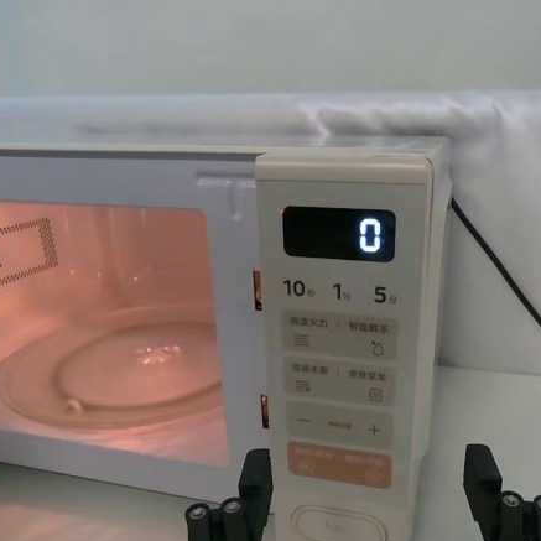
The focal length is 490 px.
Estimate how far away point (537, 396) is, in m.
0.506
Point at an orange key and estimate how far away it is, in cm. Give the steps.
Position in the image: (339, 468)
Endpoints: (287, 456), (391, 472)
Size in pixels = sqrt((391 - 287)**2 + (472 - 456)**2) = 105 px
Physical size ~ 5.8 cm
Depth = focal length * physical size / size in pixels = 490 * 5.8 / 105 = 27.1 cm
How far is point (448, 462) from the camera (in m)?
0.410
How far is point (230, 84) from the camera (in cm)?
63.8
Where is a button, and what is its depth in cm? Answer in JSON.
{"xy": [339, 528], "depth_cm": 28.4}
